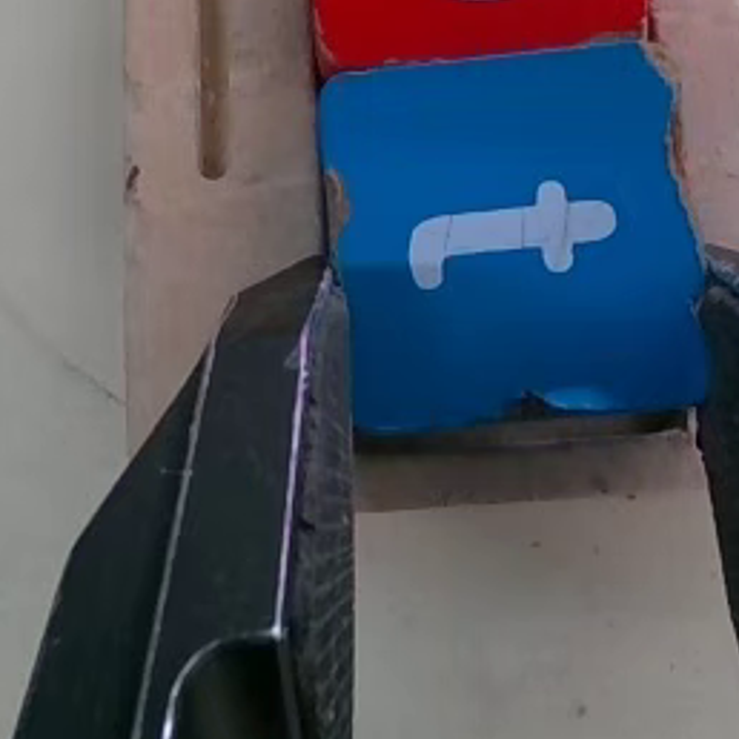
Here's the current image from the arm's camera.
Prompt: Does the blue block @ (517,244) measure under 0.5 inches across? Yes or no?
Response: no

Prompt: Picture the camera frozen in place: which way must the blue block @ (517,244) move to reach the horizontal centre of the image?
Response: left

